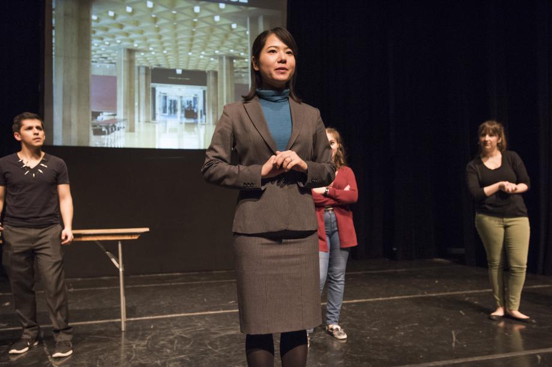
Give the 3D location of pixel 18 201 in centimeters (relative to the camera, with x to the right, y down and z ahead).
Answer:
(-156, 11, 288)

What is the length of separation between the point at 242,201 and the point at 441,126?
575cm

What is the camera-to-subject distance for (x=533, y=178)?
546 cm

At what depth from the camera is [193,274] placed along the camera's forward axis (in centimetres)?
549

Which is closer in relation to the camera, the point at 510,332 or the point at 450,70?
the point at 510,332

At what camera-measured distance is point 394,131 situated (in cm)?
655

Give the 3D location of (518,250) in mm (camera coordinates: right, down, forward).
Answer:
(1709, 469, 3355)

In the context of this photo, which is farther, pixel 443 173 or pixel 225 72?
pixel 443 173

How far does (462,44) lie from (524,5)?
3.00 feet

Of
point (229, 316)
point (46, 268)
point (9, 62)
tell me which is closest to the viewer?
point (46, 268)

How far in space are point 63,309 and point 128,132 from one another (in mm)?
2675

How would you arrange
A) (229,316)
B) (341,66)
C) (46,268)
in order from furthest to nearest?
(341,66) > (229,316) > (46,268)

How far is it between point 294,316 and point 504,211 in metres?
2.43

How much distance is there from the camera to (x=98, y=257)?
531cm

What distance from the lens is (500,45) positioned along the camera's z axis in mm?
5789

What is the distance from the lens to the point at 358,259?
6406 millimetres

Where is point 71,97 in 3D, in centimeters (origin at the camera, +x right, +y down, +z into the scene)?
(-216, -91, 504)

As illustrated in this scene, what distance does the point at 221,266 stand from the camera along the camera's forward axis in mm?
5746

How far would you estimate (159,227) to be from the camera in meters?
5.51

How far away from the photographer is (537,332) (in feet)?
10.4

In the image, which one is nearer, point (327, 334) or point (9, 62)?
point (327, 334)

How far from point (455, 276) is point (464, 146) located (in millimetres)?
1878

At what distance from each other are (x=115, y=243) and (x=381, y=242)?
347cm
